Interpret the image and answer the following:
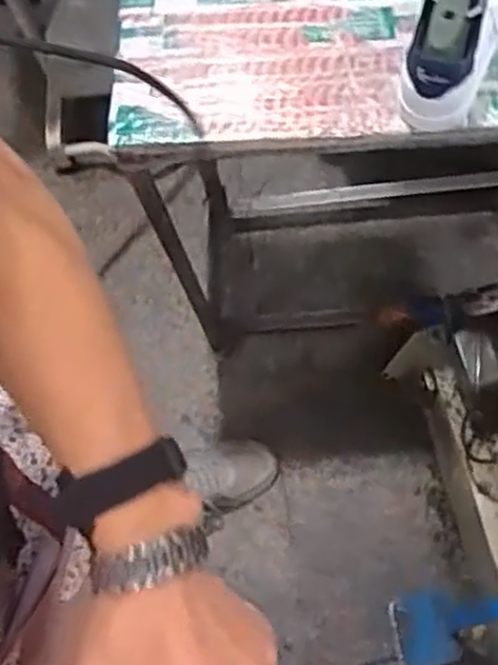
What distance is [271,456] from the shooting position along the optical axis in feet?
4.446

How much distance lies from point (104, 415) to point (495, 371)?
74.0 centimetres

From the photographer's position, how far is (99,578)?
0.412m

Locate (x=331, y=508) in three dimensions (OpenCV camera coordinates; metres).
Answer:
(0.149, 0.302, 1.375)

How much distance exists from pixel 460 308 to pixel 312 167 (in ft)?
1.539

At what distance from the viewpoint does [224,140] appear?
2.672 feet

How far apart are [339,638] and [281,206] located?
0.786 metres

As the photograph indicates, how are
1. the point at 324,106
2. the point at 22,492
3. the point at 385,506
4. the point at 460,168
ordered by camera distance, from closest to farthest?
the point at 22,492 < the point at 324,106 < the point at 385,506 < the point at 460,168

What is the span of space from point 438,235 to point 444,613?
70.8cm

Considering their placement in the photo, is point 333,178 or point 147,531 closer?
point 147,531

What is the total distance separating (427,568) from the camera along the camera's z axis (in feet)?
4.316

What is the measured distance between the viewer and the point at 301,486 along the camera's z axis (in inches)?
54.61

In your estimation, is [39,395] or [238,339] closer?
[39,395]

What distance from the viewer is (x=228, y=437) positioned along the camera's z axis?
4.666 ft

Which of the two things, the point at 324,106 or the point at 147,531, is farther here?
the point at 324,106

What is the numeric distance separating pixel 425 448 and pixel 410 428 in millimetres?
43

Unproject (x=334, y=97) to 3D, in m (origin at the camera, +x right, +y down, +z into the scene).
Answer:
(0.095, -0.262, 0.814)

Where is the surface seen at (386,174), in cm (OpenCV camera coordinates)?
(29.4, -33.8, 156.6)

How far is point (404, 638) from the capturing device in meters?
1.257

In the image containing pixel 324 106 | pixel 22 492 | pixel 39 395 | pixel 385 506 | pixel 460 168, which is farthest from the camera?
pixel 460 168

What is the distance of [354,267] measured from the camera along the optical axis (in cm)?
147.9

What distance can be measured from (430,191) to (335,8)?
0.688 metres

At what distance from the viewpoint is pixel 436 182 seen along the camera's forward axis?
1455mm
